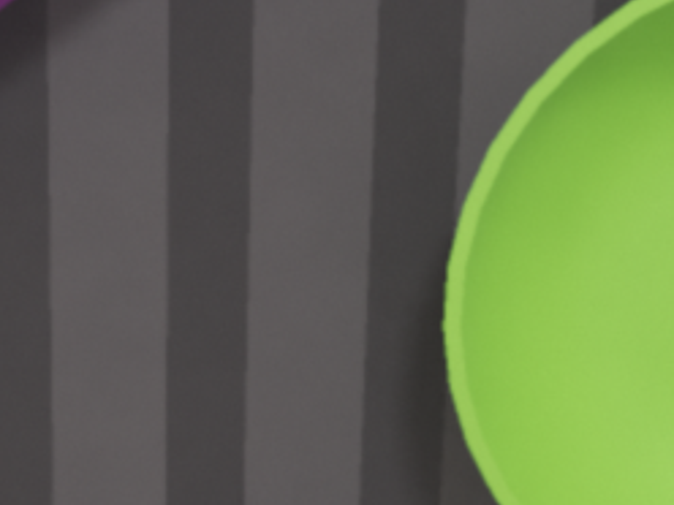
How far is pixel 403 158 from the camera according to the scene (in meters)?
0.231

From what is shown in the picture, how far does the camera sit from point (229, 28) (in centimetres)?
22.8

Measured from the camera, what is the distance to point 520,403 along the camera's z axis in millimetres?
222

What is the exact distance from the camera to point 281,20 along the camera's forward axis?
227 mm

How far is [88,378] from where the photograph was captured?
0.241 meters

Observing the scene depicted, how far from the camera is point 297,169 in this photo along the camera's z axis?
9.15 inches
